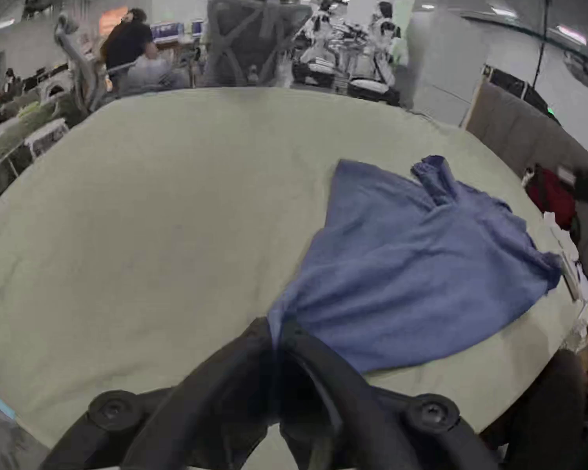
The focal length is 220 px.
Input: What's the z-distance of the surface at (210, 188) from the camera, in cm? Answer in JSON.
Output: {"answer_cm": 32.6}
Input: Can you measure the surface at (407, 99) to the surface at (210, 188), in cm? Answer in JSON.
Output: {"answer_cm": 355.1}
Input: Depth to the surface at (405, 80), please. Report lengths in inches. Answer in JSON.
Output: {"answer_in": 104.1}
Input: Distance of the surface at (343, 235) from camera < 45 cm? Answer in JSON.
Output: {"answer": true}
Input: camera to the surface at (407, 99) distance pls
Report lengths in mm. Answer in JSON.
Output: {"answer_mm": 2665}
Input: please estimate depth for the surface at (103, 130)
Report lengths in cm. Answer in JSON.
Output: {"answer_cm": 48.1}
